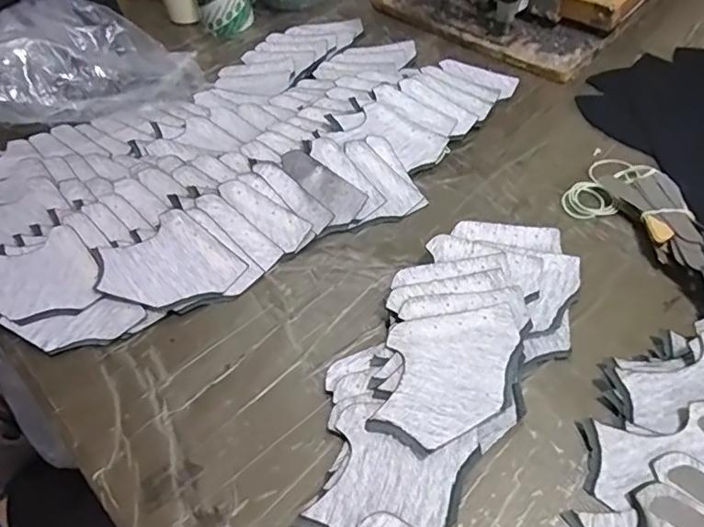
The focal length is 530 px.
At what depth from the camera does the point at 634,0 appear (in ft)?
2.336

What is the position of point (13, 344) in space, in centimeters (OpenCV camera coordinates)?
(-30.5, 7.3, 47.9)

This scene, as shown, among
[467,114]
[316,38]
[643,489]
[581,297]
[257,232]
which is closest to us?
[643,489]

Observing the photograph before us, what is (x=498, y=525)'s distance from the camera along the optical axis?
0.362 meters

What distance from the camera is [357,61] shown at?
2.411ft

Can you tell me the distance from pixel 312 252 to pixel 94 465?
25.8 centimetres

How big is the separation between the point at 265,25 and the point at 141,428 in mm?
649

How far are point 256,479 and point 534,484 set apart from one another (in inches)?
7.86

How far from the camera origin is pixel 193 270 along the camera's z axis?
50.9 centimetres

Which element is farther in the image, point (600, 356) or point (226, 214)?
point (226, 214)

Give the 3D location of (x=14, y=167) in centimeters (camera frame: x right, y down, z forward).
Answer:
(-39.2, -11.2, 61.8)

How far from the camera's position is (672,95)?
2.094 feet

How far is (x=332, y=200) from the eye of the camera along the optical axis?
55.0 cm

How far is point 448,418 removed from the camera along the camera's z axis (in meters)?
0.391

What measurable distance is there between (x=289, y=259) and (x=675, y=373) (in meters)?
0.337

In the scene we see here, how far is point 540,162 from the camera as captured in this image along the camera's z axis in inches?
23.27

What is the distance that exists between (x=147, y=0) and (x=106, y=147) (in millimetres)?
435

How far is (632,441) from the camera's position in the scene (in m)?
0.377

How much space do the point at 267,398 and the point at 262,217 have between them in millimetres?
189

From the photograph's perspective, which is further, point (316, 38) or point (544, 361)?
point (316, 38)

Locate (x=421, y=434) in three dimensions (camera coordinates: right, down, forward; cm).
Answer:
(5.0, 12.4, 38.5)

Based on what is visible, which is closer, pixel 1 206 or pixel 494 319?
pixel 494 319

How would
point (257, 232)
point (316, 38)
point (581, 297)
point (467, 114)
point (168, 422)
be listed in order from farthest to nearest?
1. point (316, 38)
2. point (467, 114)
3. point (257, 232)
4. point (581, 297)
5. point (168, 422)
